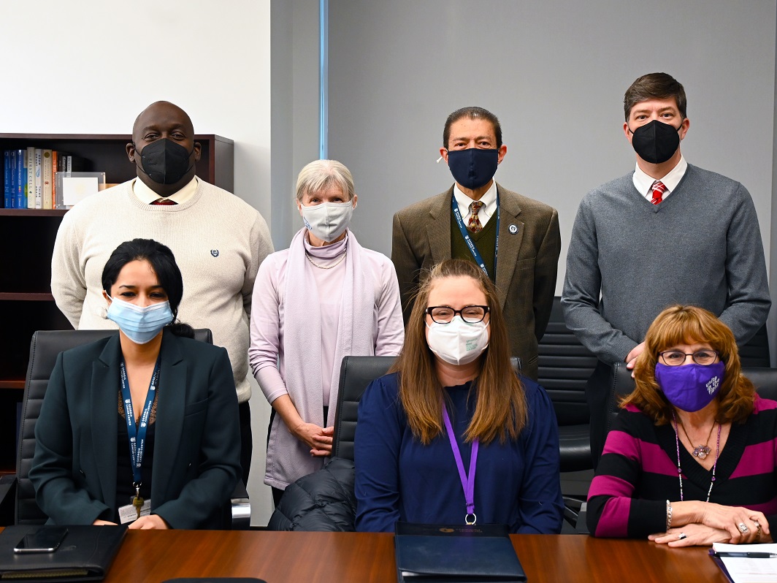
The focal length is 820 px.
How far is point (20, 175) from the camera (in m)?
3.89
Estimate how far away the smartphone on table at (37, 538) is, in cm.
167.0
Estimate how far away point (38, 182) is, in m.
3.89
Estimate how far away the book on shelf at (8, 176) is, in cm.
389.3
